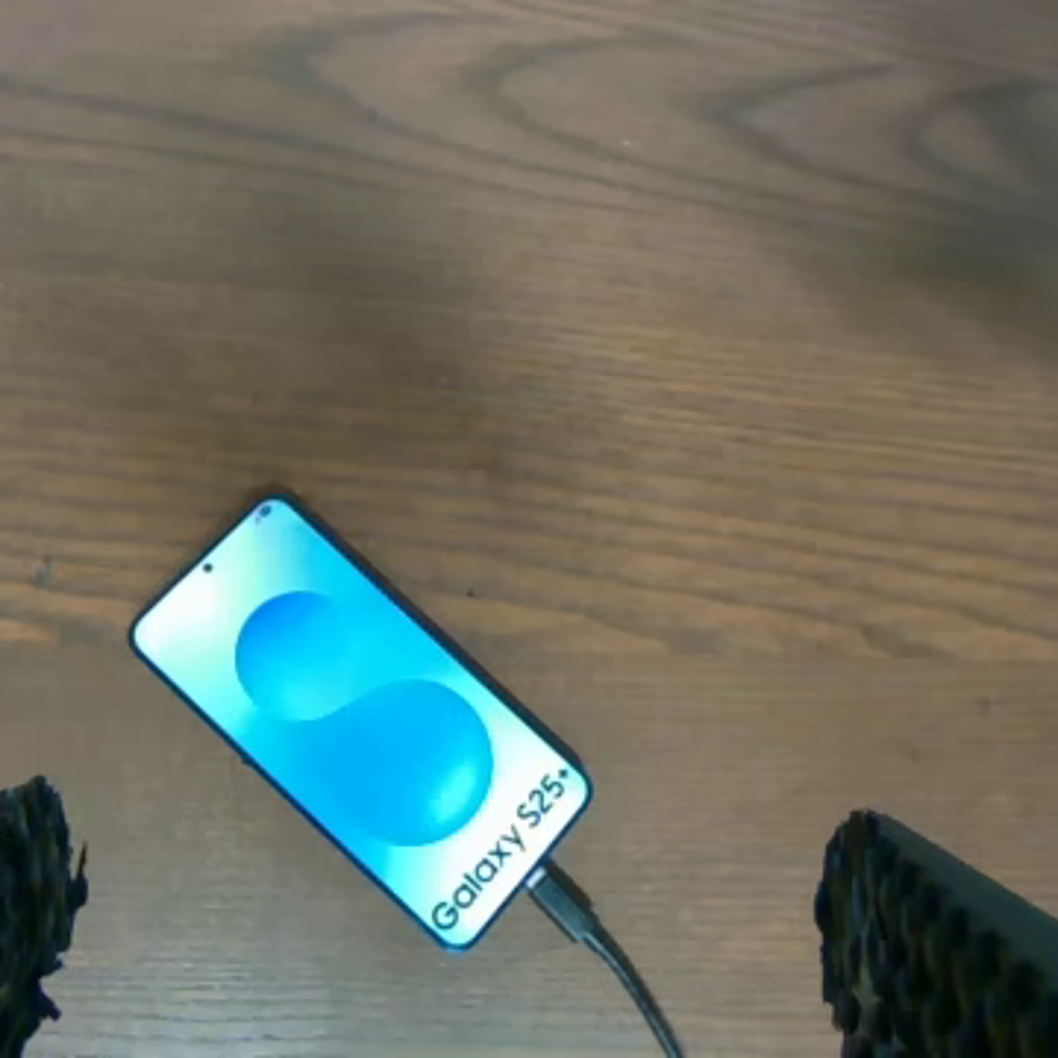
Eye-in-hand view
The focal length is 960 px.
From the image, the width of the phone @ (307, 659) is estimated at 8 cm.
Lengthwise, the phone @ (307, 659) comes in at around 16 cm.
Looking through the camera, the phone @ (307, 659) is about 33 cm away.
